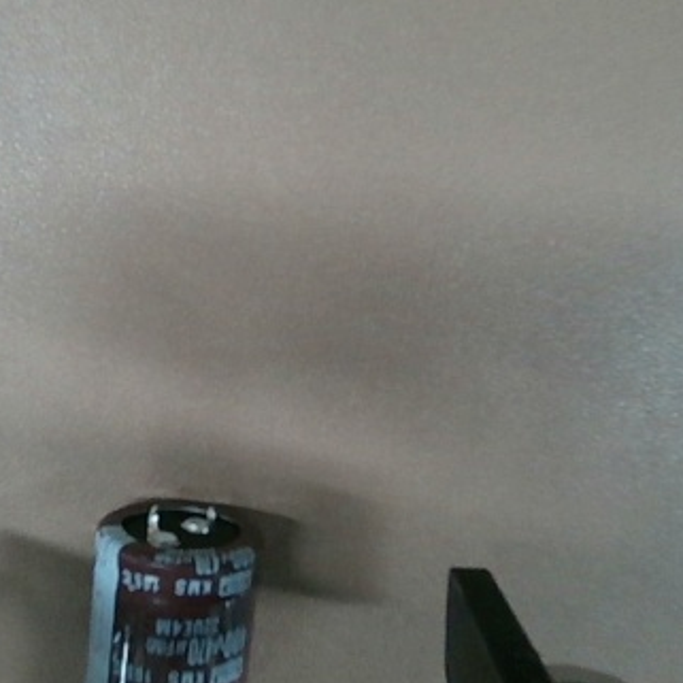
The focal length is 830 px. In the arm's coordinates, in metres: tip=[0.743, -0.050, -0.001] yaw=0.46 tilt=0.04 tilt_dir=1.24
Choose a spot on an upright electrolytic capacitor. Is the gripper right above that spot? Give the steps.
Upright electrolytic capacitor: at (175, 645)
Spot straight below the gripper: (203, 612)
Error right in the picture: about -0.004 m
Error up in the picture: about 0.006 m (measured parallel to the ground, though from here the point appears below the landing spot)
Picture right, in the arm's axes = (cos(yaw), sin(yaw)) = (cos(0.46), sin(0.46)) = (0.896, 0.444)
Picture up, in the arm's axes = (-sin(yaw), cos(yaw)) = (-0.444, 0.896)
Move = error right * picture right + error up * picture up = -0.004 * (0.896, 0.444) + 0.006 * (-0.444, 0.896) = (-0.006, 0.004) m
New position = tip + move = (0.743, -0.050) + (-0.006, 0.004) = (0.737, -0.046) m
Length of the move = sqrt((-0.006)^2 + 0.004^2) = 0.007 m
Lined up (within 0.02 m)? 0.007 < 0.02, so yes
